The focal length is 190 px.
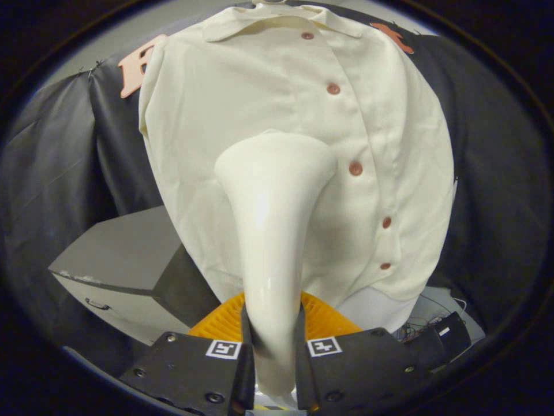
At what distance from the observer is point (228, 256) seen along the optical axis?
0.207 metres

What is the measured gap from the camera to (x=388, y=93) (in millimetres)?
148

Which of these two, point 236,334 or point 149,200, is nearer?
point 236,334

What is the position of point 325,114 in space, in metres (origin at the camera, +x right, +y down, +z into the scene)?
(0.048, -0.107, 0.163)

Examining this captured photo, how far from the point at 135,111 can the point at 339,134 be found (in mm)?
736

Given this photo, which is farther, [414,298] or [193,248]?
[414,298]

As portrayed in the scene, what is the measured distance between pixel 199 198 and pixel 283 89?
6.16 inches

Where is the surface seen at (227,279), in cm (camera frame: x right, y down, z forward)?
(-6.2, 10.3, 21.7)

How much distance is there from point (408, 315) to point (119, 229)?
0.732 m

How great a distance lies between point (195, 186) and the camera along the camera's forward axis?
0.617ft

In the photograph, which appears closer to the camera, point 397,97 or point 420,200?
point 397,97

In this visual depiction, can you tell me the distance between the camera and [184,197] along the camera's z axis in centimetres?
19.2

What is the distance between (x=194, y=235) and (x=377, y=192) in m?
0.214

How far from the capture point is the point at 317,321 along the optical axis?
88mm

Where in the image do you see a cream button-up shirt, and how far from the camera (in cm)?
(277, 92), 15.4 cm

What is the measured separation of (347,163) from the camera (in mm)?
180

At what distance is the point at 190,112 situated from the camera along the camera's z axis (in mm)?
159

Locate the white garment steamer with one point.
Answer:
(271, 231)

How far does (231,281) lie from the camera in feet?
0.712
